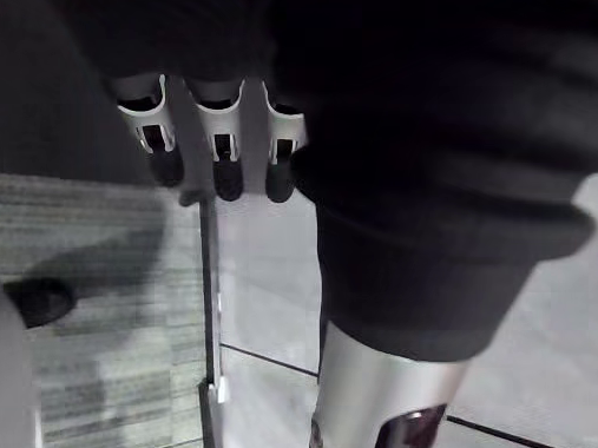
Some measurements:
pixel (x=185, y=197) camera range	638 mm
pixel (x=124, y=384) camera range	554 mm
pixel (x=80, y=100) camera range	199 mm
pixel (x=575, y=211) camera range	65 mm
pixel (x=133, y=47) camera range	63 mm
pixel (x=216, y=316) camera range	630 mm
